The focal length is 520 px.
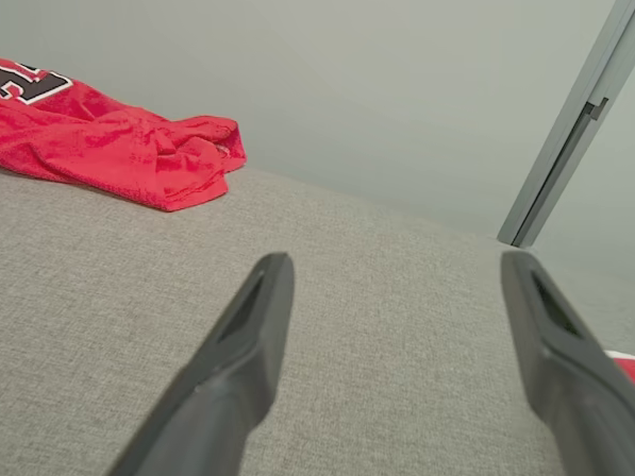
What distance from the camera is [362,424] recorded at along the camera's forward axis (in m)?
0.259

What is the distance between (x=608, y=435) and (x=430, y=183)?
0.720m

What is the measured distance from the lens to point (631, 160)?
2.343ft

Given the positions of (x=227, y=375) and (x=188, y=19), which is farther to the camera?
(x=188, y=19)

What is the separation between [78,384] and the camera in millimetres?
247

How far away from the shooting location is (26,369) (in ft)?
0.811

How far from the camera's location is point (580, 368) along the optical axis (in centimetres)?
7.1

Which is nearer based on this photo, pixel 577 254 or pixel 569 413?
pixel 569 413

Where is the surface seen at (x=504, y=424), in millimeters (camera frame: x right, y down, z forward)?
(99, 100, 277)

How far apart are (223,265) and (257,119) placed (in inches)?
17.63

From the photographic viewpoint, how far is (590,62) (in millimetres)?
650

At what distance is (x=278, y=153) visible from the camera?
768mm

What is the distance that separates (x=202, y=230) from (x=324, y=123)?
411 mm

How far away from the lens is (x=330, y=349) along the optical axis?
294mm

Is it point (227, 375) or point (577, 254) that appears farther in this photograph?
point (577, 254)

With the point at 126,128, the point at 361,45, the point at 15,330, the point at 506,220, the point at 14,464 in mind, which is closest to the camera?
the point at 14,464

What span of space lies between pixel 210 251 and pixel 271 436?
138mm

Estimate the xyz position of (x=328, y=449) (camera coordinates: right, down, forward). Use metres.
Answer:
(0.005, 0.093, 0.244)

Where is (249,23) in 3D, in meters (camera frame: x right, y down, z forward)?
(-0.088, -0.276, 0.684)

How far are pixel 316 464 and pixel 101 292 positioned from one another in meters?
0.141

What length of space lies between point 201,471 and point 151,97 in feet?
2.433

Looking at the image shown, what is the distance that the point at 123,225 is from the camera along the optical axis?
1.142 feet

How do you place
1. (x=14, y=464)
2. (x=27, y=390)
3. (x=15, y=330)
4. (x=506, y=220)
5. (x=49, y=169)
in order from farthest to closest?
(x=506, y=220) > (x=49, y=169) > (x=15, y=330) > (x=27, y=390) > (x=14, y=464)
